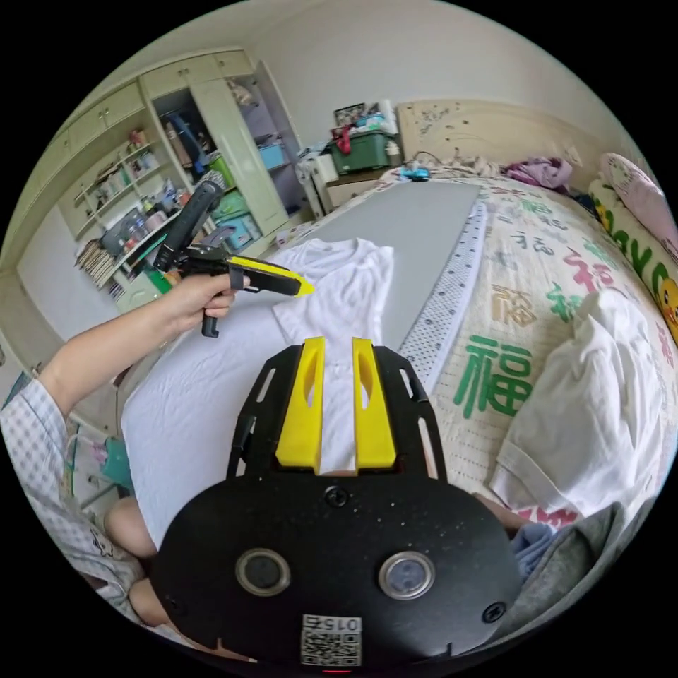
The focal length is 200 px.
**Question:** depth check: the spot at 295,302 vs the spot at 309,256, which is farther
A: the spot at 309,256
B: the spot at 295,302
**Answer:** A

**Question:** Check: the spot at 218,460 nearer than 0.2m to camera?
A: Yes
B: No
**Answer:** B

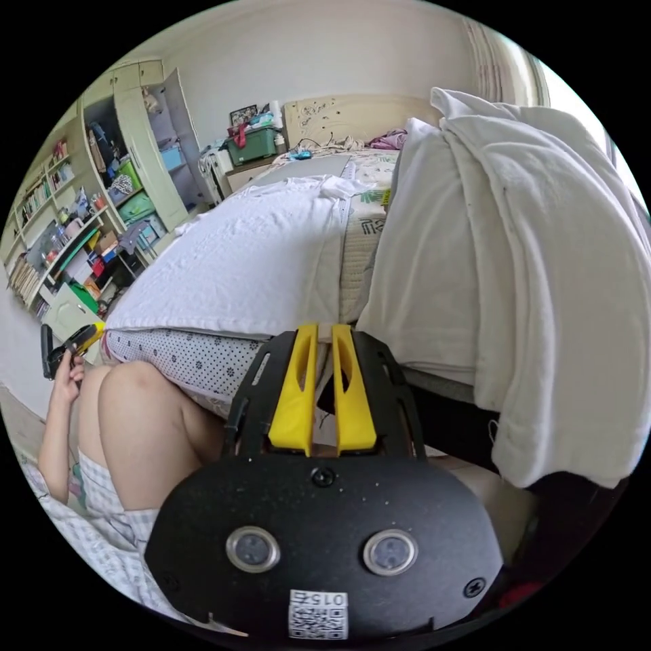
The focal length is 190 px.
**Question:** depth check: the spot at 448,346 vs the spot at 356,483, which is farther
A: the spot at 356,483
B: the spot at 448,346
**Answer:** B

**Question:** Check: the spot at 206,450 nearer than 0.1m to camera?
A: No
B: Yes
**Answer:** A

